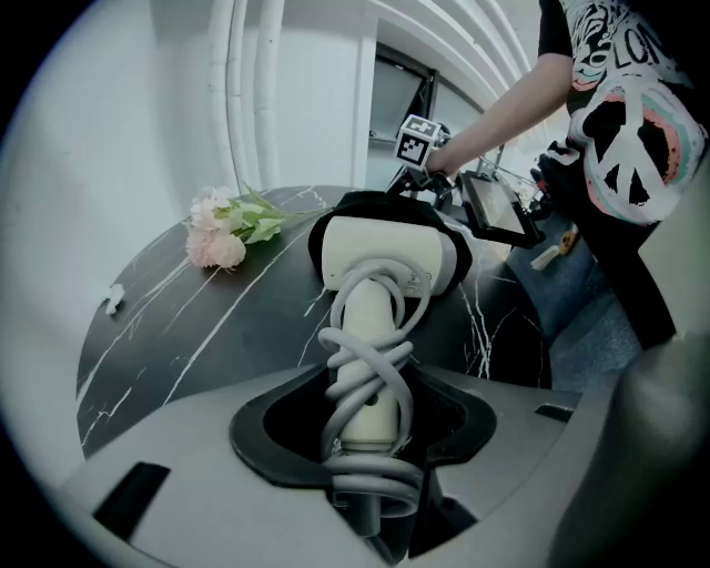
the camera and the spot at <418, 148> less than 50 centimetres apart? Yes.
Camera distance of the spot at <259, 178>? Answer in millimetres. 601
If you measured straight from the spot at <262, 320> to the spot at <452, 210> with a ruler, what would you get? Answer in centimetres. 156.2
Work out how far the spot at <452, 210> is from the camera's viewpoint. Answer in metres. 1.254
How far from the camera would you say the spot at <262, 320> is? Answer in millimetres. 148
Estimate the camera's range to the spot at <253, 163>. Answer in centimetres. 55.1
